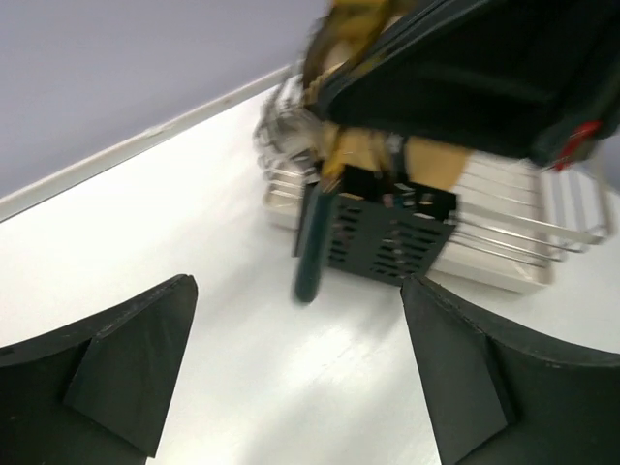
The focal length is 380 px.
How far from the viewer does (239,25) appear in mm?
606

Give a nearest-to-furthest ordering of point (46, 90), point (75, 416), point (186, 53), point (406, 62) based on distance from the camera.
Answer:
point (75, 416), point (406, 62), point (46, 90), point (186, 53)

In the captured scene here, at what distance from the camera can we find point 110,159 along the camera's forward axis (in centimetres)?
56.2

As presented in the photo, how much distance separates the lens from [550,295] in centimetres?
50.5

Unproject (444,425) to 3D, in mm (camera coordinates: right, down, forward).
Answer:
(37, 53, 106)

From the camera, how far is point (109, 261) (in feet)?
1.519

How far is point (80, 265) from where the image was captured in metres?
0.455

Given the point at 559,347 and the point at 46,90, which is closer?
the point at 559,347

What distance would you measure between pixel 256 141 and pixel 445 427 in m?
0.552

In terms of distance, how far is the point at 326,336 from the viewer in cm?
44.1

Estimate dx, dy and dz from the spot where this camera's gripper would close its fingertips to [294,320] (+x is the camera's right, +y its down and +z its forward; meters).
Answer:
(-0.016, 0.081, 0.299)

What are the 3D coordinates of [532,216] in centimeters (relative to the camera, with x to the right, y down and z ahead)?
(33.5, -3.3, 57.3)

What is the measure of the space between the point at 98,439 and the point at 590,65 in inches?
7.03

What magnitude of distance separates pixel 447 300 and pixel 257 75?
694 millimetres

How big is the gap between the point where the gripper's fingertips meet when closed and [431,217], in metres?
0.269

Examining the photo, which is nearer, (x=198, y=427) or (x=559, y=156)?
(x=559, y=156)

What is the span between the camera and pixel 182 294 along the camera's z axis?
0.444ft

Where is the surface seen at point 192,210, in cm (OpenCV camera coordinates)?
(-16.5, -3.7, 51.9)

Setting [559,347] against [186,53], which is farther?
[186,53]

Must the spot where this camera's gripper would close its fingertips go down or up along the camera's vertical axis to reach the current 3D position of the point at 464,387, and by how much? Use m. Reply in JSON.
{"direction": "down", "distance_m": 0.020}

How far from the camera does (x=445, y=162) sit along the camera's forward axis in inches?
16.56

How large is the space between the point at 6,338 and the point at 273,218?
32.1 centimetres

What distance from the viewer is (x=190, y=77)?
1.982 ft

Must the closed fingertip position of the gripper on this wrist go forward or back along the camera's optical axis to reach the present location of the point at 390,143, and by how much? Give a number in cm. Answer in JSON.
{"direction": "forward", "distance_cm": 20.8}

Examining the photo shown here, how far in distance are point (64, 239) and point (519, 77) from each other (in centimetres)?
51.6

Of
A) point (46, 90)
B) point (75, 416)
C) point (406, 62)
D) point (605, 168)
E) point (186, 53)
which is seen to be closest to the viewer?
point (75, 416)

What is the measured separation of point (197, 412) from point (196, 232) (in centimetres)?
22.2
